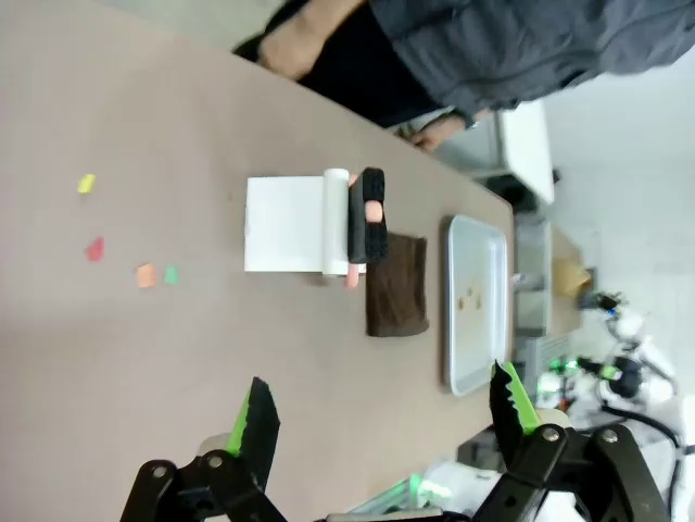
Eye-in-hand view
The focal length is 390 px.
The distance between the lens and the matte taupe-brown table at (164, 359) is 33.7 cm.
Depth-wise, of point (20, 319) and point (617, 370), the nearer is point (20, 319).
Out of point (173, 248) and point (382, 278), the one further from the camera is point (382, 278).
